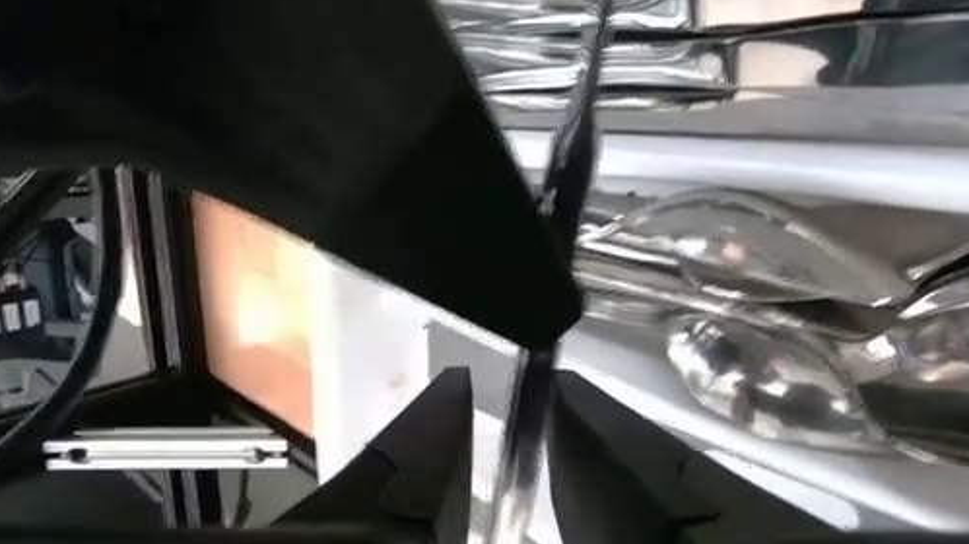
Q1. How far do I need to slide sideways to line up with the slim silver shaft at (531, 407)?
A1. 0.2 centimetres right.

